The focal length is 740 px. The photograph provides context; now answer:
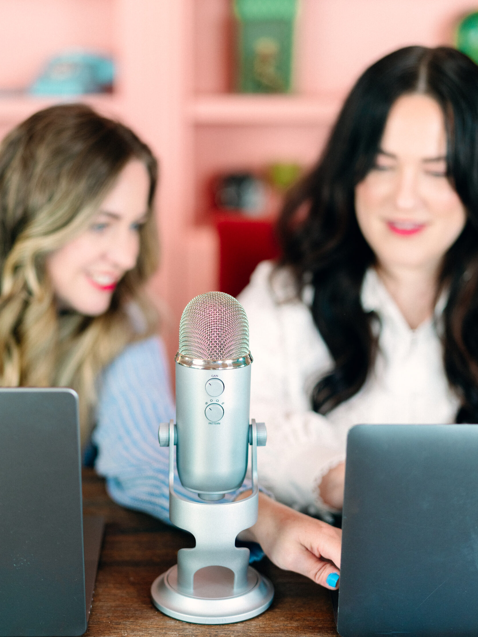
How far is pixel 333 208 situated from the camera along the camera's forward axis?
1495 millimetres

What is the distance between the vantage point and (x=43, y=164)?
1368 millimetres

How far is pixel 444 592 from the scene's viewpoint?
0.75 metres

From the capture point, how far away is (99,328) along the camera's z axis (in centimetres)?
146

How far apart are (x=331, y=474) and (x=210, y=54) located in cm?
208

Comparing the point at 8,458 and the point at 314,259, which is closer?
the point at 8,458

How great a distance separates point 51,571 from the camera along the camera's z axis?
747 mm

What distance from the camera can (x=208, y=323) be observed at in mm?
763

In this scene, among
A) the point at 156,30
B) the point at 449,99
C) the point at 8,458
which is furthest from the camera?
the point at 156,30

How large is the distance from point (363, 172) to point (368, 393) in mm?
420

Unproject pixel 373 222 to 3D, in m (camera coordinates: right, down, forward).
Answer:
(0.25, -0.18, 1.39)

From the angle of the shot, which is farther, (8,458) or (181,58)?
(181,58)

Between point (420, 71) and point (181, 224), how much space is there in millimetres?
1291

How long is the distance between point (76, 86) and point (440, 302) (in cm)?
156

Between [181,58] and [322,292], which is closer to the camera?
[322,292]

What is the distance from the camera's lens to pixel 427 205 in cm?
134

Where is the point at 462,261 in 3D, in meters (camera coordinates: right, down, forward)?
(0.44, -0.11, 1.47)

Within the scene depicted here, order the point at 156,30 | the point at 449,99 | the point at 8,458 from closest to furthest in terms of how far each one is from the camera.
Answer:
1. the point at 8,458
2. the point at 449,99
3. the point at 156,30

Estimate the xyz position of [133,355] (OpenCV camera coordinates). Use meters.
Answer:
(-0.21, 0.07, 1.45)

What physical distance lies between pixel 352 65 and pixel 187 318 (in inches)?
88.7

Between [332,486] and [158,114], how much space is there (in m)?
1.69

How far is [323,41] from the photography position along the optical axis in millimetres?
2736

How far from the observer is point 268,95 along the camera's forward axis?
2.56 meters
